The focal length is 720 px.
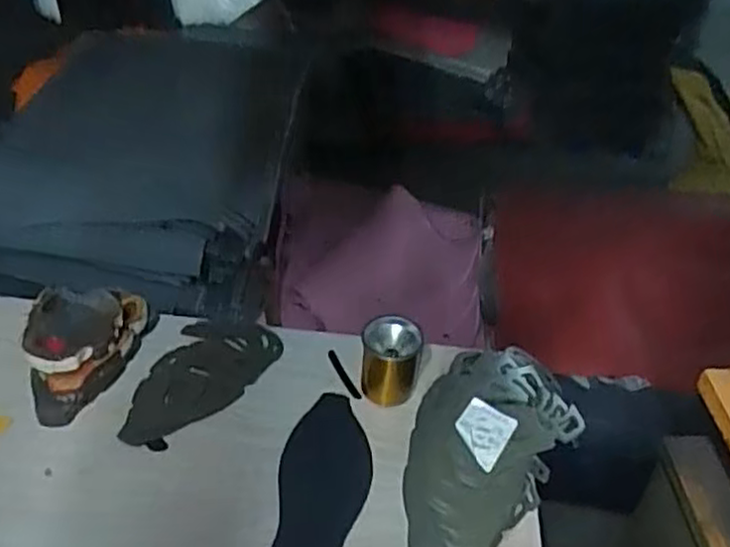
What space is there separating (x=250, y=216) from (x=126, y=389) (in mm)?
652

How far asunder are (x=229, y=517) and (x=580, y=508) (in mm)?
1080

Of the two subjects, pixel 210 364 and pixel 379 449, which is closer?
pixel 379 449

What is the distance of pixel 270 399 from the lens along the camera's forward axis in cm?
92.2

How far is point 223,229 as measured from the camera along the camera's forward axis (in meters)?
1.533

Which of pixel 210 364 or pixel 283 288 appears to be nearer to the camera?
pixel 210 364

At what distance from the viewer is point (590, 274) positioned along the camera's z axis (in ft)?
6.002

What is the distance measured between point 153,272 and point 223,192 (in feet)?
0.836

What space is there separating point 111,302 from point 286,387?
251 millimetres

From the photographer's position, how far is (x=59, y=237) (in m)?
1.654

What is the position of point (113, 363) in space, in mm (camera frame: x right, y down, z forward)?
(-310, 111, 905)

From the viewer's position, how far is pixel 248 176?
4.940 feet

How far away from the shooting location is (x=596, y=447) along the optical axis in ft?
5.174

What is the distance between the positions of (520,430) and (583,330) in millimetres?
1225

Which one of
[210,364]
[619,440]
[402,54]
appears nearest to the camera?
[210,364]

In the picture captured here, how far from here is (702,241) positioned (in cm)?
174.3

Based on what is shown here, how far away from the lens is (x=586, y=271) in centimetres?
183.4

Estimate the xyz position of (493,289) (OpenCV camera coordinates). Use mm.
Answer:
(344, 44, 1908)

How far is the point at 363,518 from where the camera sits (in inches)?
31.16

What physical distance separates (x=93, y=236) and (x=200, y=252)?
25.3 centimetres

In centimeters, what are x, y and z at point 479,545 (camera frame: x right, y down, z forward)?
(10.6, 25.2, 66.1)

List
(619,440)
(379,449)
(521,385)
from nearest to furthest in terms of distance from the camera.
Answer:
(521,385), (379,449), (619,440)

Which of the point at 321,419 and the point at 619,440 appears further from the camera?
the point at 619,440
